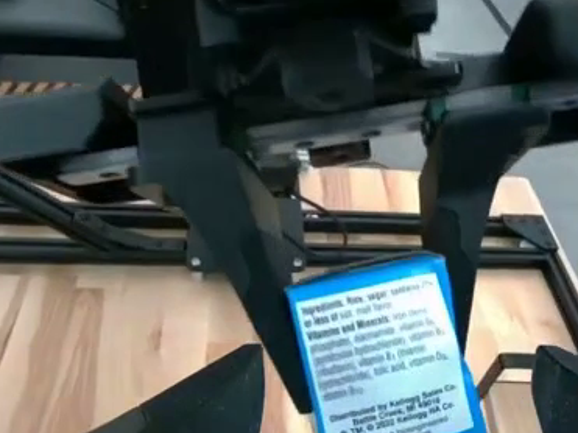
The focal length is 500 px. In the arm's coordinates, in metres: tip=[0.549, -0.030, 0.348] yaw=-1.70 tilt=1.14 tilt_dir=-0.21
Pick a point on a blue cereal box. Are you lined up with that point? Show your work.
Blue cereal box: pixel (402, 432)
Going straight down, the gripper lands at: (384, 417)
Gap right in the image ≈ 0.005 m
Gap up in the image ≈ -0.002 m
Image right, in the arm's axes = (cos(yaw), sin(yaw)) = (cos(-1.70), sin(-1.70)) = (-0.129, -0.992)
Image up, in the arm's axes = (-sin(yaw), cos(yaw)) = (0.992, -0.129)
Move = gap right · image right + gap up · image up = 0.005 · (-0.129, -0.992) + (-0.002) · (0.992, -0.129) = (-0.003, -0.005) m
New position = tip + move = (0.549, -0.030) + (-0.003, -0.005) = (0.546, -0.035) m
Length of the move = √((-0.003)² + (-0.005)²) = 0.006 m
Lined up (within 0.02 m)? 0.006 < 0.02, so yes
